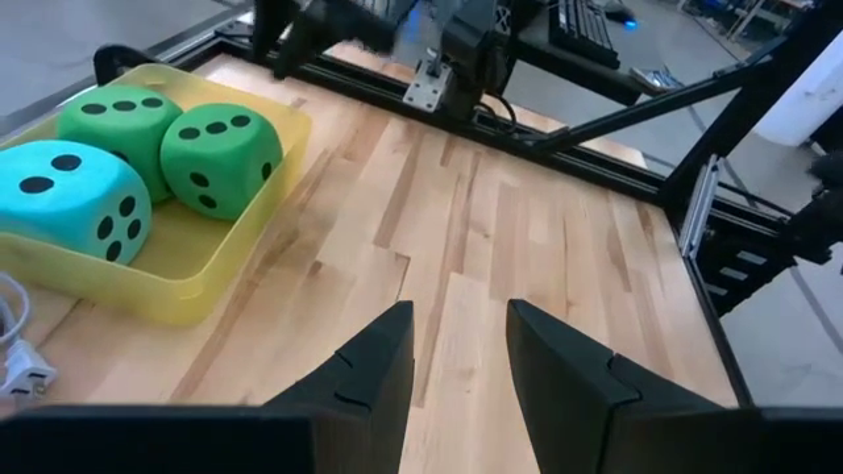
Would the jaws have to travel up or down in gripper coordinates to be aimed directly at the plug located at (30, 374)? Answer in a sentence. For pointing at the plug located at (30, 374), the required vertical shift in the end effector's frame is down.
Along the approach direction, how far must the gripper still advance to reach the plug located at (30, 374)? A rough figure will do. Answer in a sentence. The forward distance from the fingertips along the approach axis to the plug located at (30, 374) is 0.12m.
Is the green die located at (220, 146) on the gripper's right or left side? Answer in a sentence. From the hand's current position, the green die located at (220, 146) is to the left.
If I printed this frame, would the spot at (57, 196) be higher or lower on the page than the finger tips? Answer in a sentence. The spot at (57, 196) is higher in the frame.
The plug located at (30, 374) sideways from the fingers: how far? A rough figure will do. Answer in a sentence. Taken left-right from the claw, the plug located at (30, 374) is located 0.25m to the left.
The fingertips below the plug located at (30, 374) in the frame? No.
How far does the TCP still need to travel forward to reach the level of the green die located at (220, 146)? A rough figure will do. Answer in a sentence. Along the tool axis, the green die located at (220, 146) sits beyond the tool tip by 0.26m.
